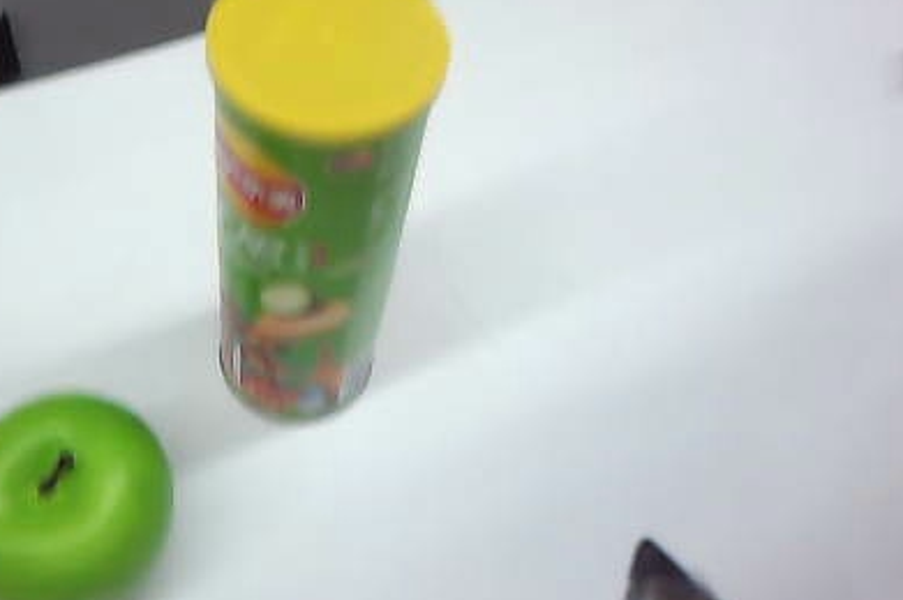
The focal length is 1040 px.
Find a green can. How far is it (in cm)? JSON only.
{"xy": [326, 45], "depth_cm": 29.8}
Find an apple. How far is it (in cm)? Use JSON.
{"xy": [58, 501], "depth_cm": 35.3}
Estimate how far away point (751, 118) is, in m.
0.562
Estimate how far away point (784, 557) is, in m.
0.418
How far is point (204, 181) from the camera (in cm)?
51.9
